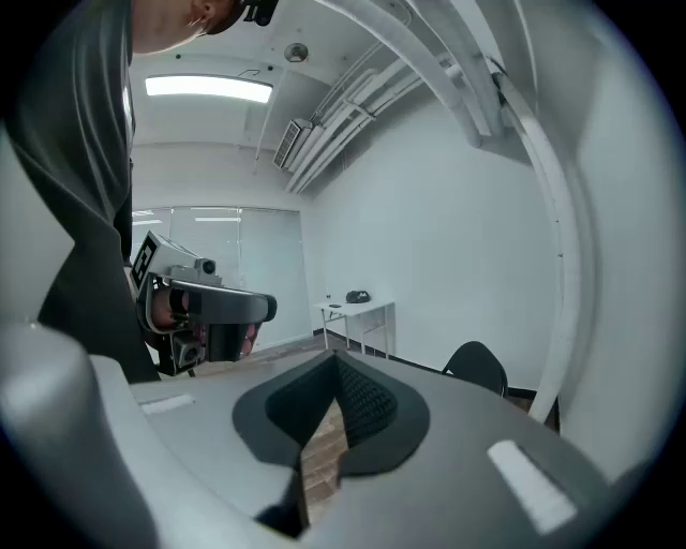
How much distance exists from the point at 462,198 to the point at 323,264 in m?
2.294

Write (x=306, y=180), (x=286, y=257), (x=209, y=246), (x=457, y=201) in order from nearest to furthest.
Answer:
(x=457, y=201), (x=209, y=246), (x=306, y=180), (x=286, y=257)

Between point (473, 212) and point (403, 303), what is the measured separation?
110.2 centimetres

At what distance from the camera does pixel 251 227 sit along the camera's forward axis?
2.468 meters

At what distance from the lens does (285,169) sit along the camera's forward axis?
276.4cm

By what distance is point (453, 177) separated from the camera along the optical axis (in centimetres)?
111.6

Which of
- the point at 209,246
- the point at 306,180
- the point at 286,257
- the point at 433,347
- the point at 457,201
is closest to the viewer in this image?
the point at 457,201

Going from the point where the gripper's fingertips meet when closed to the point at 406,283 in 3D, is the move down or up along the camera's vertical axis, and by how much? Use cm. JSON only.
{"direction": "down", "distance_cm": 8.3}

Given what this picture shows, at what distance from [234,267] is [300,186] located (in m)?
1.781

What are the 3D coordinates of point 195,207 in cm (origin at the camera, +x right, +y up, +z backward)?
(-228.9, 99.5, -193.5)

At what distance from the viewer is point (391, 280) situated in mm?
1765

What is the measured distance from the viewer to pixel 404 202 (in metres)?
1.549

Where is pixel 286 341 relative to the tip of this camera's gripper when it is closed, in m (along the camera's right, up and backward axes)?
(-0.985, -1.246, -2.627)

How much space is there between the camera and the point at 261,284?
2.553 m

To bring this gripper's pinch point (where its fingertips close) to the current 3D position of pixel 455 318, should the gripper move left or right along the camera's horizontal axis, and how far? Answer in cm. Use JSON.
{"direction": "right", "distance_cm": 102.0}

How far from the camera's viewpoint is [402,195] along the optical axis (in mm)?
1554

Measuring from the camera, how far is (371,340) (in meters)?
2.088

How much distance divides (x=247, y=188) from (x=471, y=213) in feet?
10.324

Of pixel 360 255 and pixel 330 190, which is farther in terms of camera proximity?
pixel 330 190

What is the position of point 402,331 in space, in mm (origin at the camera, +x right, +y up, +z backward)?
(689, -687, -1679)

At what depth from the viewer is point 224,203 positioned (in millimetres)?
2193

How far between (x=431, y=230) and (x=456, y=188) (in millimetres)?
431

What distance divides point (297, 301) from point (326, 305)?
3.682ft

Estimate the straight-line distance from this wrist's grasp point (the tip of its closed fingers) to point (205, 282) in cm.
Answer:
15.3

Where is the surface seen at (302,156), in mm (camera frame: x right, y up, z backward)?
(-567, 1707, -2077)

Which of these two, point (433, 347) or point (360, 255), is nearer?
point (433, 347)

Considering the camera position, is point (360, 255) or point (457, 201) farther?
point (360, 255)
